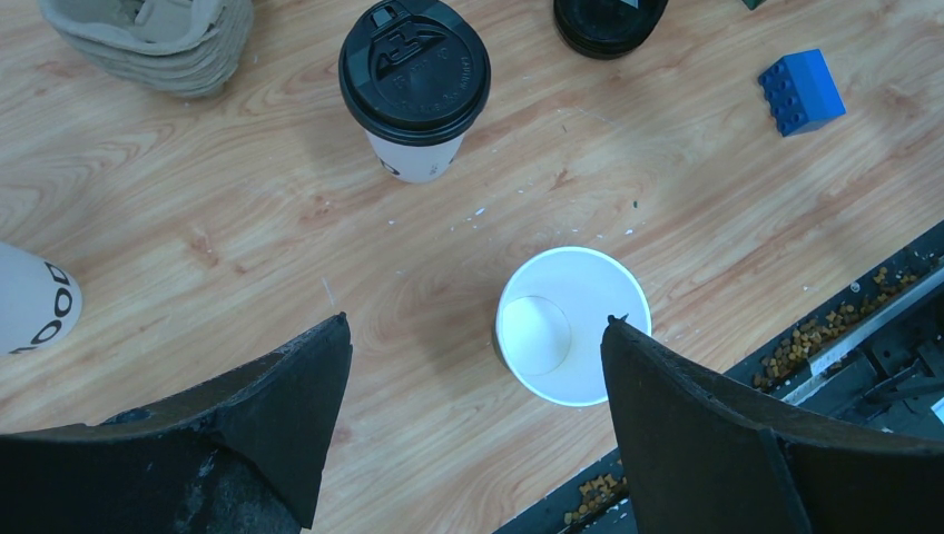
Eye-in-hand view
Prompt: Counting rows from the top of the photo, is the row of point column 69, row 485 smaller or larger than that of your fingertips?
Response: The row number is larger for point column 69, row 485.

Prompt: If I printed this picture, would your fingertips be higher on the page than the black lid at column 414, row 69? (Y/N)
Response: N.

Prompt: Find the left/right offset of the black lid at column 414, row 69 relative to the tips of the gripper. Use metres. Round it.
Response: 0.04 m left, approximately.

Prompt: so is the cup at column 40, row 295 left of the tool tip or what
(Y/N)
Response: Y.

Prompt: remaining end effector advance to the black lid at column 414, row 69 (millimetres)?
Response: Close to 184 mm.

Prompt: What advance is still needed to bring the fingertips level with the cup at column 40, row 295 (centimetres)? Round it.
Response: Around 9 cm forward.

